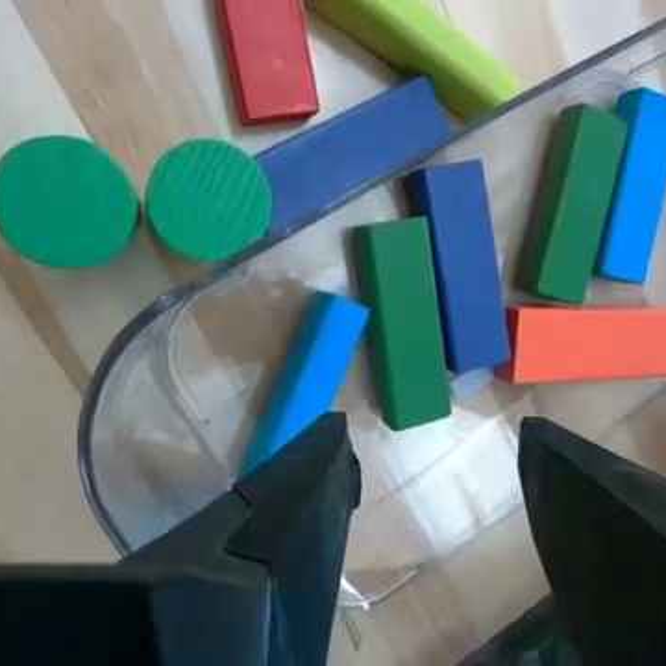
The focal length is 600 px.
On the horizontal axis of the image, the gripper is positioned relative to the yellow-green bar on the left.
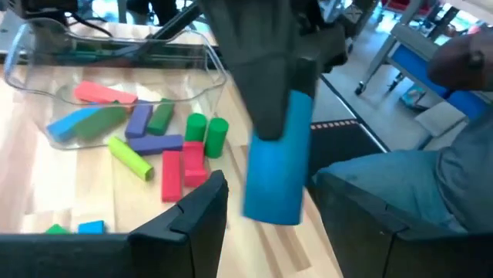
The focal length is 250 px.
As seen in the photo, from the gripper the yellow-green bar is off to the left.
